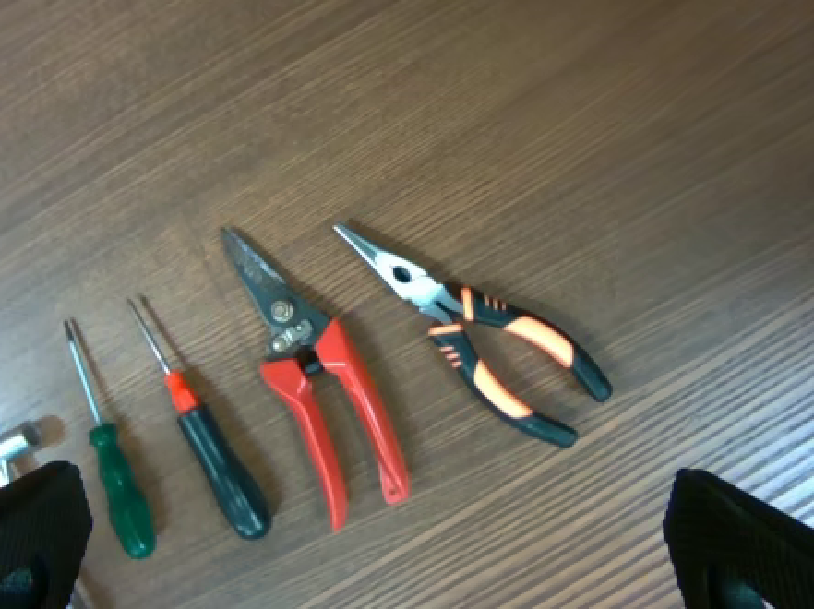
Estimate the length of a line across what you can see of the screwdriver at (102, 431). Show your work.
Physical size ≈ 13.7 cm
Edge pixels: (66, 322), (144, 557)
Size in the image = √((144 − 66)² + (557 − 322)²) = 248 px
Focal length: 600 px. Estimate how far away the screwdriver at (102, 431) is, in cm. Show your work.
Depth = focal length × physical size ÷ size in the image = 600 × 13.7 ÷ 248 = 33.1 cm
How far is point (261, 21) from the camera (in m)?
0.350
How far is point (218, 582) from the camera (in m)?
0.323
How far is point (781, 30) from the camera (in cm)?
32.1
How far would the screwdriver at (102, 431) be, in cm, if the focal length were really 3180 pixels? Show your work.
Depth = focal length × physical size ÷ size in the image = 3180 × 13.7 ÷ 248 = 175.7 cm
